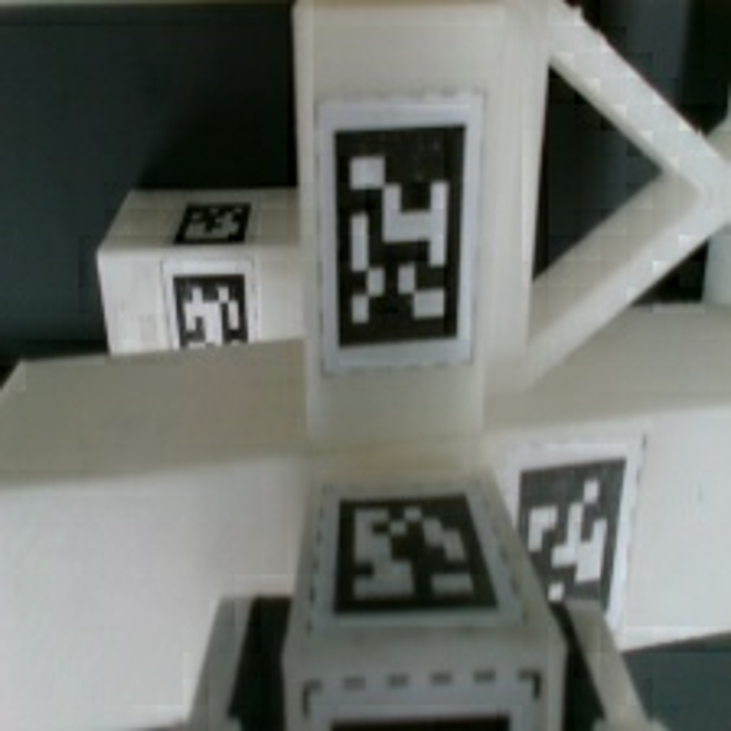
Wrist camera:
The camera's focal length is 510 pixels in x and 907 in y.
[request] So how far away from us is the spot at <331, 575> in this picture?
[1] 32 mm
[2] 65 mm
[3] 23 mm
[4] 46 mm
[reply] 2
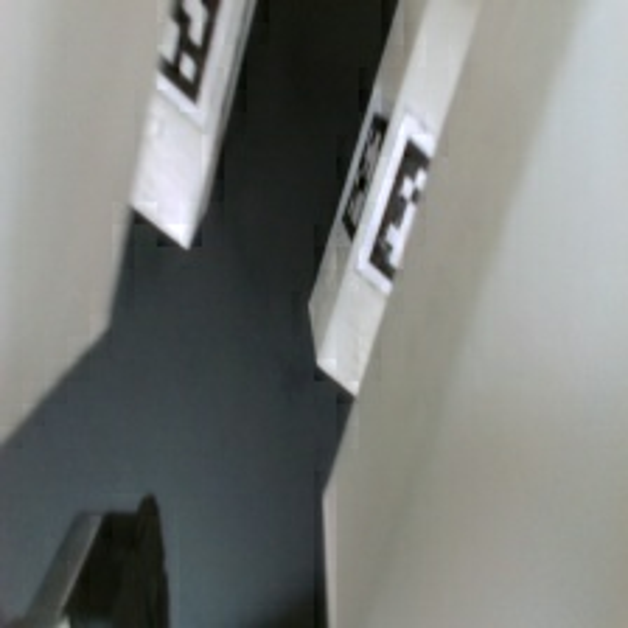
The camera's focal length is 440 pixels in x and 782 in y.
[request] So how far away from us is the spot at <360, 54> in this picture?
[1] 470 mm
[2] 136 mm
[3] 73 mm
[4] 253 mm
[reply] 2
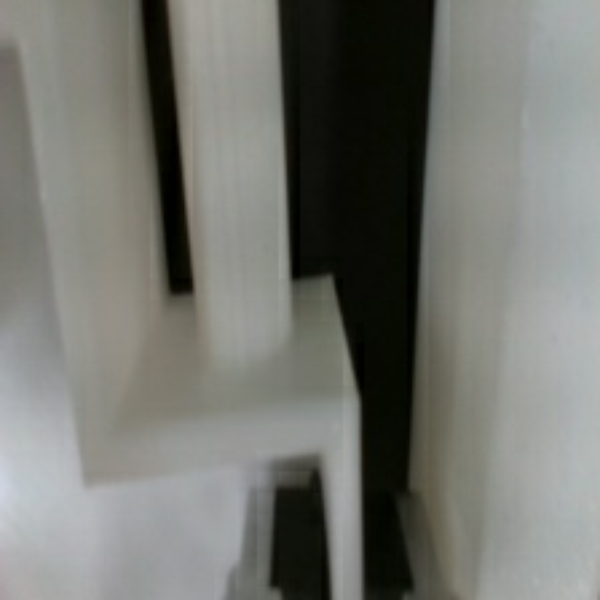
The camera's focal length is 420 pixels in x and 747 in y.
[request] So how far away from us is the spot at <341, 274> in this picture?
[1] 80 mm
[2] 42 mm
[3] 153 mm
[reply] 1
